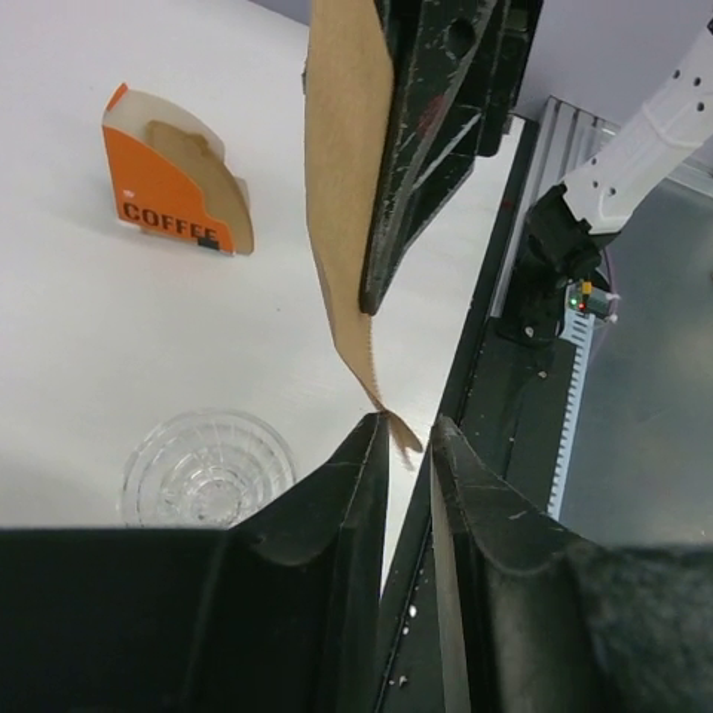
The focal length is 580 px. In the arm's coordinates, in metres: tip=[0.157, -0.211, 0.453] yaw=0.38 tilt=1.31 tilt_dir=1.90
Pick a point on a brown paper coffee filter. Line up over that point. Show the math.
Brown paper coffee filter: pixel (351, 75)
Where the gripper would land: (314, 572)
Gap right in the picture ≈ -0.023 m, after correcting for the viewing angle (in raw pixels, the point is right of the landing spot)
Gap up in the picture ≈ 0.081 m
Picture right, in the arm's axes = (cos(yaw), sin(yaw)) = (cos(0.38), sin(0.38)) = (0.929, 0.371)
Picture up, in the arm's axes = (-sin(yaw), cos(yaw)) = (-0.371, 0.929)
Move = gap right × picture right + gap up × picture up = -0.023 × (0.929, 0.371) + 0.081 × (-0.371, 0.929) = (-0.051, 0.067) m
New position = tip + move = (0.157, -0.211) + (-0.051, 0.067) = (0.106, -0.144) m
Length of the move = √((-0.051)² + 0.067²) = 0.084 m
Lined up to begin with (within 0.02 m)? 0.084 ≥ 0.02, so no
